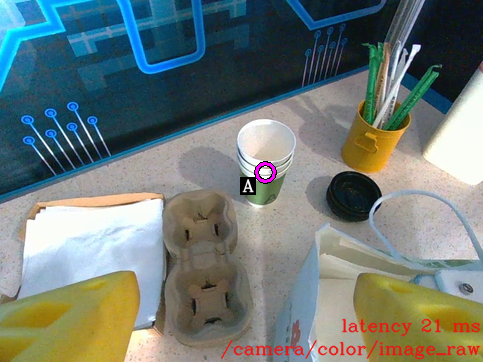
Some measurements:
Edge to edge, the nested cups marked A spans 8.0 centimetres.
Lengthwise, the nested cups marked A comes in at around 14.8 centimetres.
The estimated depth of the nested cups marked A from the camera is 43.2 centimetres.
